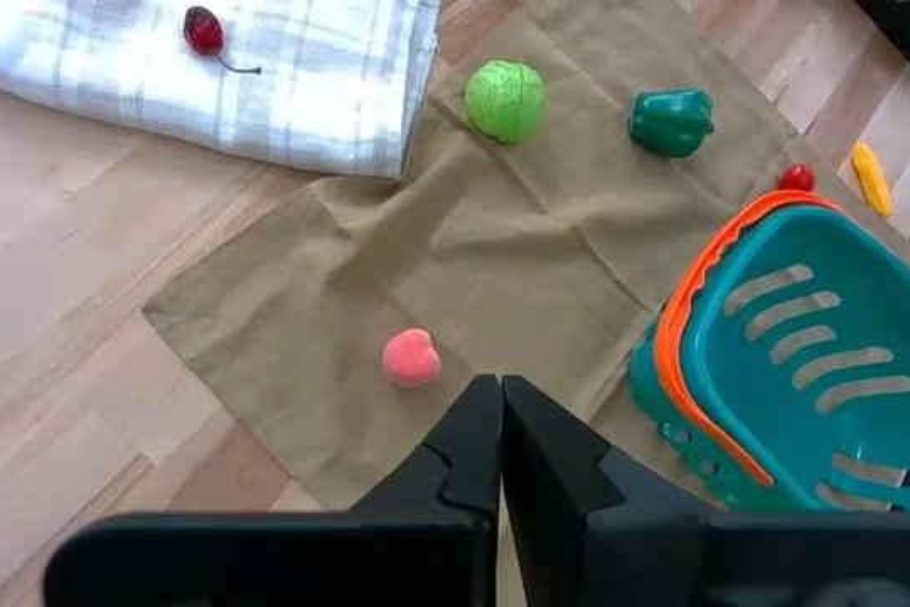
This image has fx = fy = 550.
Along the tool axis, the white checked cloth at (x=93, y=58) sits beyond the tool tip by 211 mm.
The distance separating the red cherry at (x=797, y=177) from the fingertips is 421 mm.
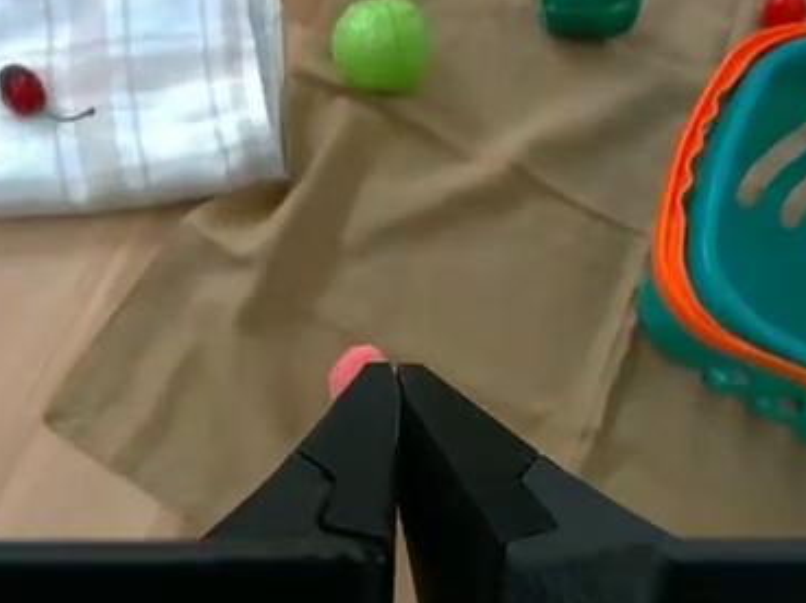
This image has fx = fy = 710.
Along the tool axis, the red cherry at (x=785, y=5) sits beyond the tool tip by 348 mm.
